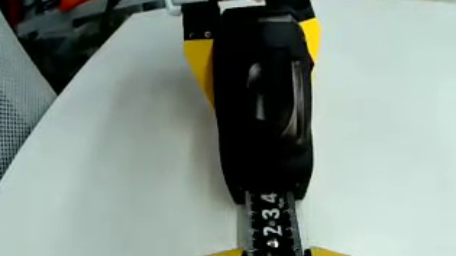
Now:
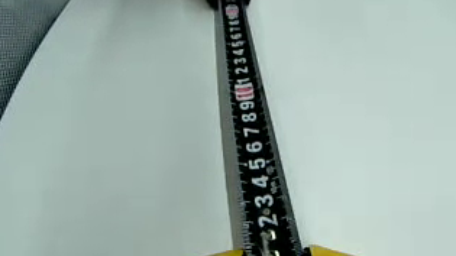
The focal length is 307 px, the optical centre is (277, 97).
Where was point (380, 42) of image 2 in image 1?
out of view
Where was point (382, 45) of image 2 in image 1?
out of view
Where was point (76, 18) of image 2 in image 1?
[38, 157]
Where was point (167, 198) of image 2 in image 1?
out of view
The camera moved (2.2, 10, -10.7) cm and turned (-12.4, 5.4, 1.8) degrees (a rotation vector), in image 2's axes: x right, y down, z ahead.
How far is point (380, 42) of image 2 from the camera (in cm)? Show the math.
In image 1: out of view, so can't triangulate
Estimated depth ~ 23.9 cm
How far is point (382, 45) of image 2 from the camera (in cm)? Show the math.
In image 1: out of view, so can't triangulate
Estimated depth ~ 23.7 cm
